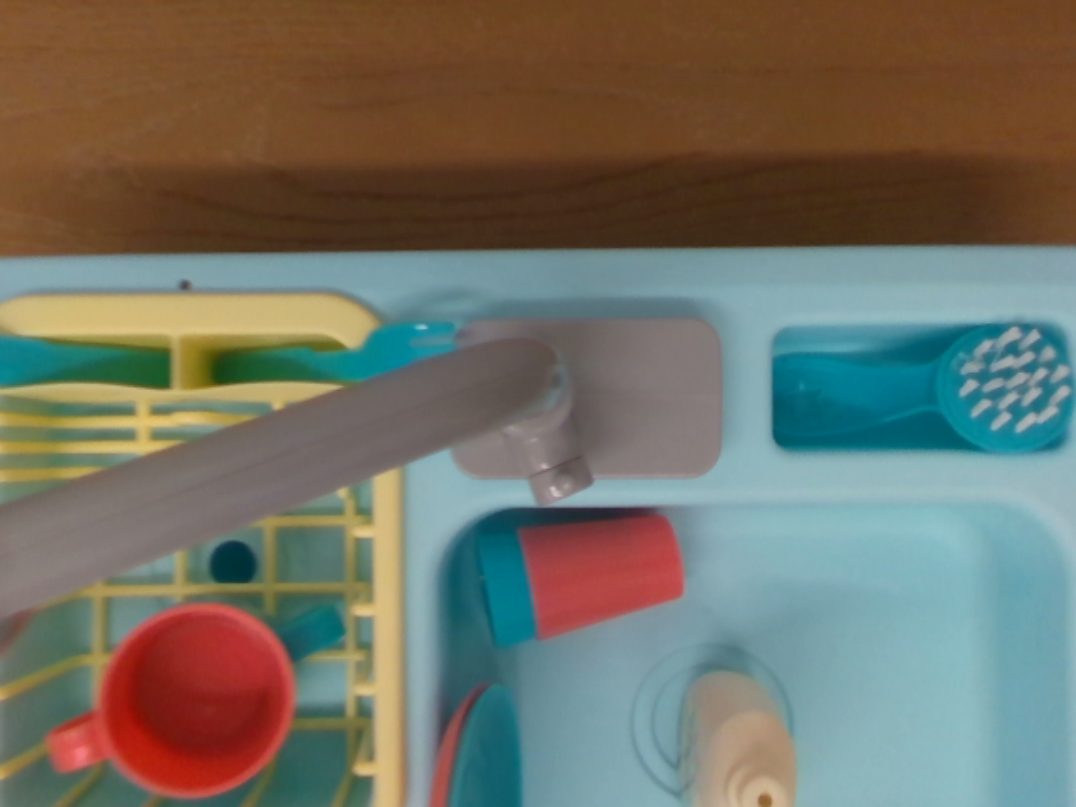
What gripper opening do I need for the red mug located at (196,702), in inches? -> 2.3 inches
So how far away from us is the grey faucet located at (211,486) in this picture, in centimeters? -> 19.1 centimeters
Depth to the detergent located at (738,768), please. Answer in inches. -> 13.4 inches
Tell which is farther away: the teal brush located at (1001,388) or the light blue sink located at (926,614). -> the light blue sink
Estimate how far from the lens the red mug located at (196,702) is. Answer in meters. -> 0.393 meters
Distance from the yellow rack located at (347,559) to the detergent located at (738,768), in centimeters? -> 16.0 centimeters
